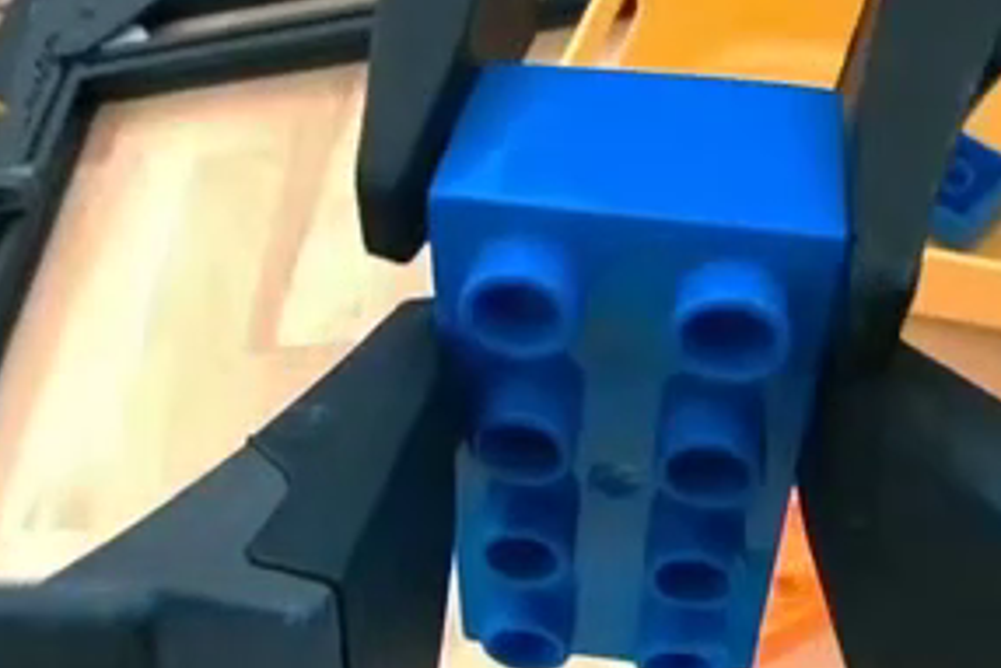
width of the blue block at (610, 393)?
Somewhere near 0.03 m.
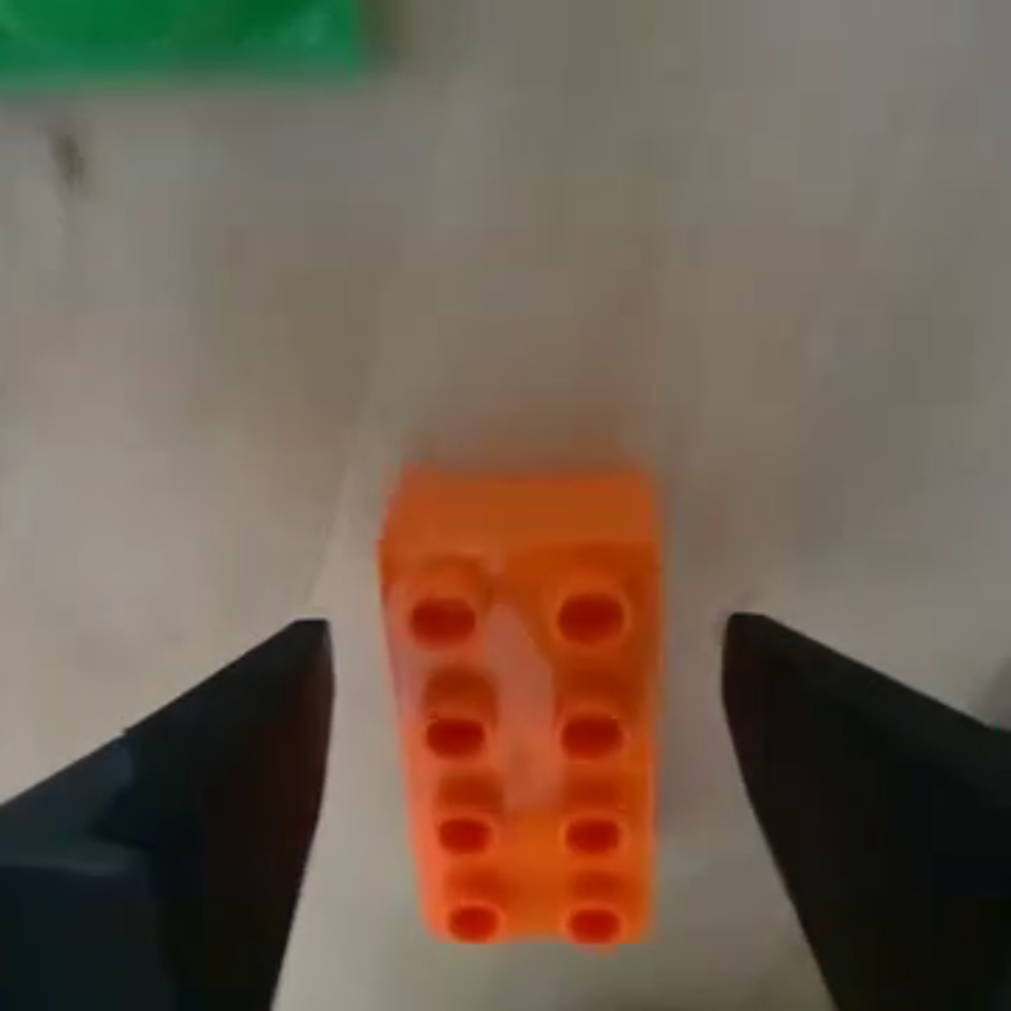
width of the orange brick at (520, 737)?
Somewhere near 0.03 m.
